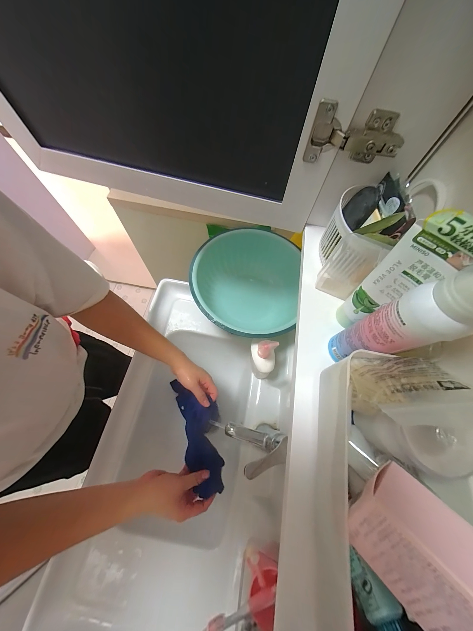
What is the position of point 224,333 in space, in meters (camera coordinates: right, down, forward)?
(-0.040, 0.058, 0.652)

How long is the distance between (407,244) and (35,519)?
0.59 meters

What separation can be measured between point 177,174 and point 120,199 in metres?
0.57

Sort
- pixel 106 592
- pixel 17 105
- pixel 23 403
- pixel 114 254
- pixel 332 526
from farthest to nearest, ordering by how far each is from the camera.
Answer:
pixel 114 254 → pixel 106 592 → pixel 17 105 → pixel 23 403 → pixel 332 526

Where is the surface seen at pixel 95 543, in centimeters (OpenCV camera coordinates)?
(-31.9, 51.5, 45.5)

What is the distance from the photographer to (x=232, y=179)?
0.32 metres

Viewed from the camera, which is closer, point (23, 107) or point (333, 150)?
point (333, 150)

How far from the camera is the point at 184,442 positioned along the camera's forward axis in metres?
0.58

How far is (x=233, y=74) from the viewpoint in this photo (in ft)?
0.38

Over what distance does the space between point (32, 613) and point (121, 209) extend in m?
1.06

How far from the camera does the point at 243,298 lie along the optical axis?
652 mm

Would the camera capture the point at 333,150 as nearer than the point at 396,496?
No

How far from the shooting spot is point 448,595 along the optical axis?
10.2 cm

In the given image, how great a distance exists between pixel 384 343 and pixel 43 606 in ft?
2.47

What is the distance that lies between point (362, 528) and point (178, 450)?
0.56m

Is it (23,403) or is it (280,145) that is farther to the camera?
(23,403)

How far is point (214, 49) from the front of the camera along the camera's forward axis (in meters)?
0.10

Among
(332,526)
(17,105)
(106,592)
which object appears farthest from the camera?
(106,592)

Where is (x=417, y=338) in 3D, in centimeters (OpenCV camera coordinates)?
(14.5, 1.8, 16.2)

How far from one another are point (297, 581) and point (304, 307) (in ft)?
1.03

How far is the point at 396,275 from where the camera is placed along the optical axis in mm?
202

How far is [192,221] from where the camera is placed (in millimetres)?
802

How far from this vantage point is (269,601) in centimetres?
33.6
